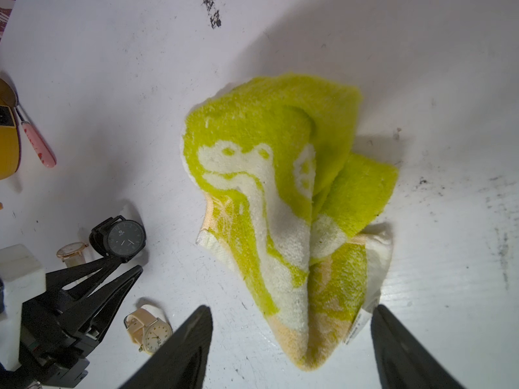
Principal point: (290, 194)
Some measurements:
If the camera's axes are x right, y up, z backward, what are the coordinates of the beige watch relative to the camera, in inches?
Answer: (-6.8, -6.2, -10.5)
